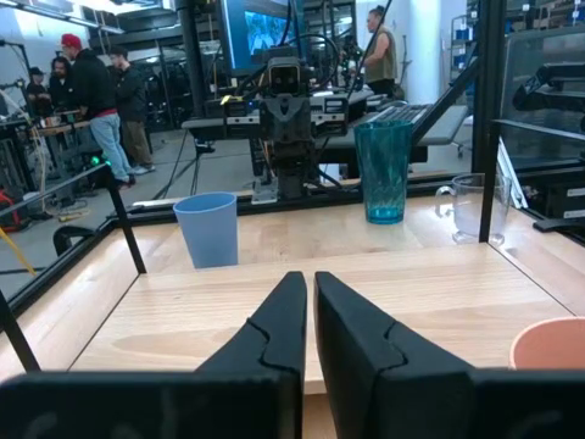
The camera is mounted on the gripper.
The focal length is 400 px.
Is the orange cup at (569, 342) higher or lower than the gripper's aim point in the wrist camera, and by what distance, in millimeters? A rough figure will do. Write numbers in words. down by sixty millimetres
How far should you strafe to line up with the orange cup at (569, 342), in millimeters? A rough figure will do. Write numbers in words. right by one hundred thirty millimetres
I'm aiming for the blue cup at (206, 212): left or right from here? left
